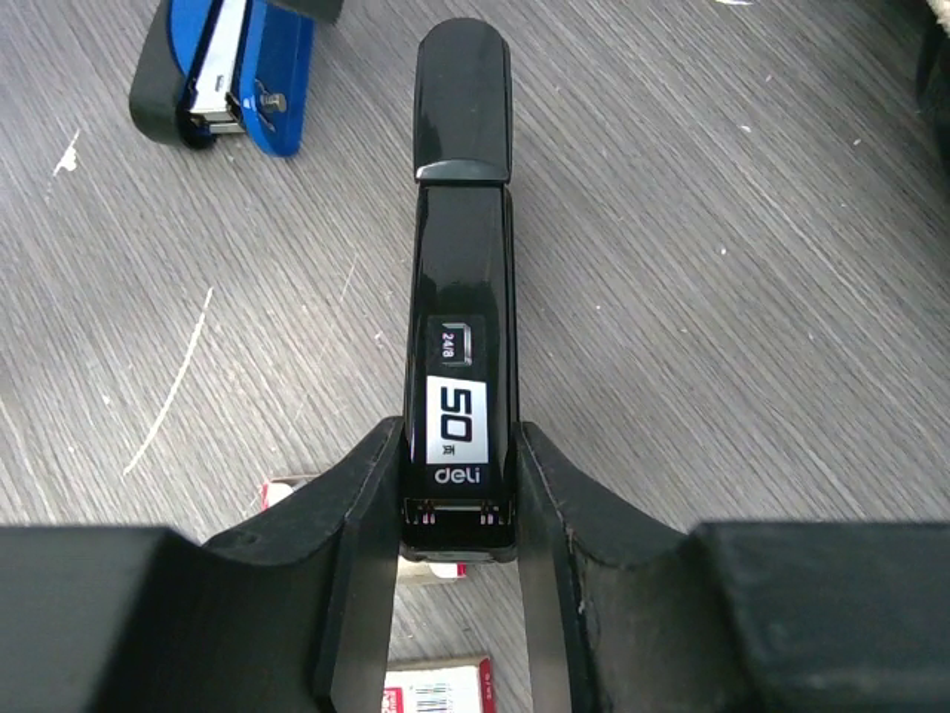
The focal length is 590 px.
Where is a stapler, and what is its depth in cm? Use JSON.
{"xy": [223, 67], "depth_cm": 23.2}
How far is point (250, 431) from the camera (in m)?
0.225
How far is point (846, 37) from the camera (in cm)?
23.7
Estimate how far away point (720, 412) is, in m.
0.211
